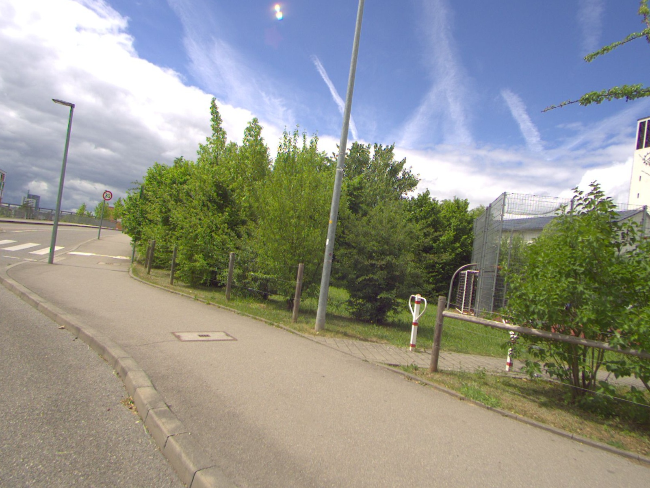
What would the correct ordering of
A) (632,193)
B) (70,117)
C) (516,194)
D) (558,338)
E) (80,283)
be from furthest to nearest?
(632,193) → (516,194) → (70,117) → (80,283) → (558,338)

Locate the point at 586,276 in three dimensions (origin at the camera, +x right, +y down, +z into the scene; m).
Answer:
(3.34, 0.40, 4.98)

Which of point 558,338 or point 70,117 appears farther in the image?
point 70,117

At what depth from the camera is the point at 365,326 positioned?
7996 mm

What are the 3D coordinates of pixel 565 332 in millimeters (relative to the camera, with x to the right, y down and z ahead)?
(3121, 1106, 5049)

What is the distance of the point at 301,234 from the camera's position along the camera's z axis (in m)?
8.60

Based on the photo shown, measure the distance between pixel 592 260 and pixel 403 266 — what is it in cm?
456

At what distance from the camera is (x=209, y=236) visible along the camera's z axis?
1132 cm

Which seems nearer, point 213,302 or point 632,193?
point 213,302

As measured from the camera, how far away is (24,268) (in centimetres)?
1145

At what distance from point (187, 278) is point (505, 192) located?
12.2 metres

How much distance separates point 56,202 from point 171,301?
7.44 meters

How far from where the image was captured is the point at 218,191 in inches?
499

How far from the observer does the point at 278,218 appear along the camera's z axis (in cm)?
856

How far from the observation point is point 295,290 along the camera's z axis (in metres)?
8.91

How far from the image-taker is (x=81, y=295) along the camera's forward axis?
26.6 ft

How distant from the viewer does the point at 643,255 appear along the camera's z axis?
4.47 metres

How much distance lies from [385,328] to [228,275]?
3939 millimetres

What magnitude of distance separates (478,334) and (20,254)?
54.8ft

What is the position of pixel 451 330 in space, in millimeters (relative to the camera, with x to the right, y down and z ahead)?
(3289, 2143, 10178)

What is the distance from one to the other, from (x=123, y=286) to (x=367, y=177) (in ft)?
70.0

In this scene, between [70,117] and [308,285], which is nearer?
[308,285]

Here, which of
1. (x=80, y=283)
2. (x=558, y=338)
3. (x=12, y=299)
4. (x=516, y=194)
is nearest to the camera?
(x=558, y=338)
